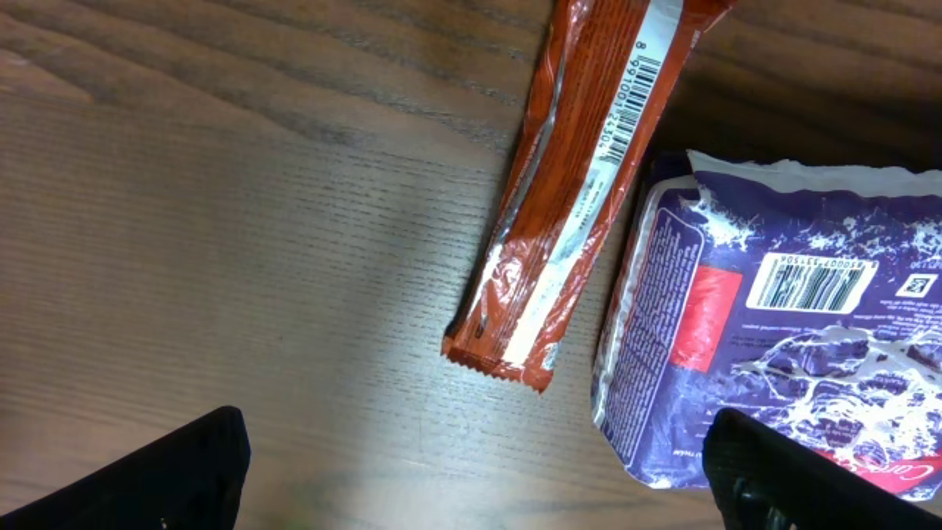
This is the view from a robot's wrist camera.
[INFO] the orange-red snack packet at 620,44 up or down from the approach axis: up
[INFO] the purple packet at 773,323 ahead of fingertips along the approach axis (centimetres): 5
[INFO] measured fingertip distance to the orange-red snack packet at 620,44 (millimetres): 113
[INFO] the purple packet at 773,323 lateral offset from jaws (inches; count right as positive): 4
